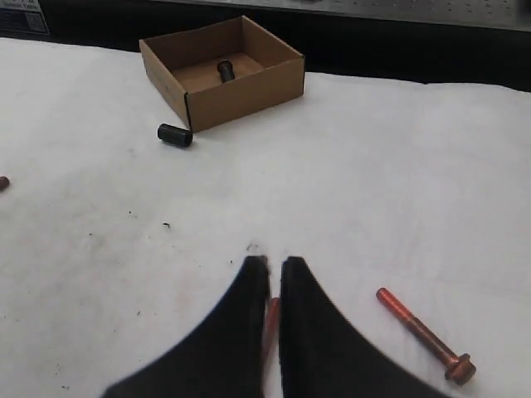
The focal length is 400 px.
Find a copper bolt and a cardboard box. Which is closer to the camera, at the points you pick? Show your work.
Copper bolt: pixel (460, 368), depth ≈ 24.4 cm
Cardboard box: pixel (181, 60), depth ≈ 55.0 cm
Comparison: 24.4 < 55.0
Closer to the camera: copper bolt
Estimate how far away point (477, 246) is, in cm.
32.7
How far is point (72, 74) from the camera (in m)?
0.574
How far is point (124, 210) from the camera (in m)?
0.371
